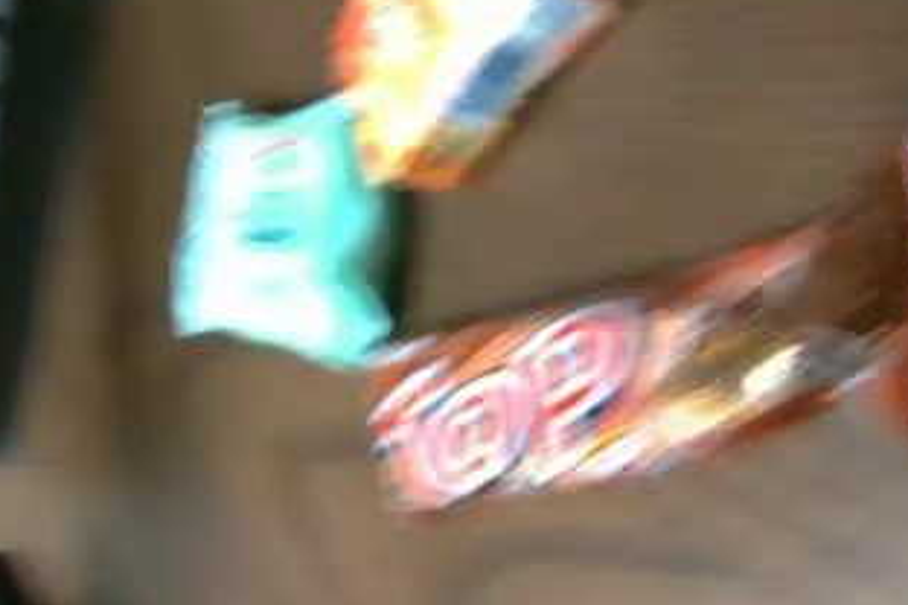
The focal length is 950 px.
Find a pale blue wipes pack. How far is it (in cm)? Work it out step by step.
Location: (280, 245)
Edges: (280, 117), (280, 347)
Span in the image = 347 - 117 = 230 px
Actual span ≈ 6.9 cm
Depth = focal length · actual span / span in the image = 950 · 6.9 / 230 = 28.5 cm
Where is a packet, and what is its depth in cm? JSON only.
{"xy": [475, 4], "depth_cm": 20.9}
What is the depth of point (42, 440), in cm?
54.3
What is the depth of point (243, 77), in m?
0.369
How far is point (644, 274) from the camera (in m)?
0.204
